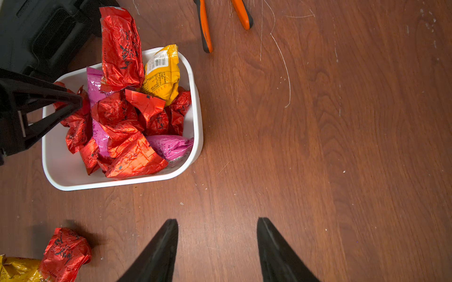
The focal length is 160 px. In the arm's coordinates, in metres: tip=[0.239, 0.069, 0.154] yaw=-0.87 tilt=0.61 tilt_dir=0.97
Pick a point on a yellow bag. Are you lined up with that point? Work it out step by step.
Yellow bag: pixel (162, 73)
Where the gripper would land if lowered straight down: (237, 187)
Gap right in the picture ≈ -0.082 m
Gap up in the picture ≈ 0.132 m
Picture right, in the arm's axes = (cos(yaw), sin(yaw)) = (cos(-0.87), sin(-0.87)) = (0.645, -0.764)
Picture up, in the arm's axes = (-sin(yaw), cos(yaw)) = (0.764, 0.645)
Move = gap right × picture right + gap up × picture up = -0.082 × (0.645, -0.764) + 0.132 × (0.764, 0.645) = (0.048, 0.148) m
New position = tip + move = (0.239, 0.069) + (0.048, 0.148) = (0.287, 0.217) m
Distance to move = √(0.048² + 0.148²) = 0.156 m
Lined up (within 0.02 m)? 0.156 ≥ 0.02, so no
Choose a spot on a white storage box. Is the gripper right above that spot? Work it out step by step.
White storage box: pixel (65, 169)
Where the gripper would land if lowered straight down: (237, 187)
Gap right in the picture ≈ -0.264 m
Gap up in the picture ≈ 0.021 m
Picture right, in the arm's axes = (cos(yaw), sin(yaw)) = (cos(-0.87), sin(-0.87)) = (0.645, -0.764)
Picture up, in the arm's axes = (-sin(yaw), cos(yaw)) = (0.764, 0.645)
Move = gap right × picture right + gap up × picture up = -0.264 × (0.645, -0.764) + 0.021 × (0.764, 0.645) = (-0.154, 0.215) m
New position = tip + move = (0.239, 0.069) + (-0.154, 0.215) = (0.085, 0.284) m
Distance to move = √((-0.154)² + 0.215²) = 0.264 m
Lined up (within 0.02 m)? 0.264 ≥ 0.02, so no
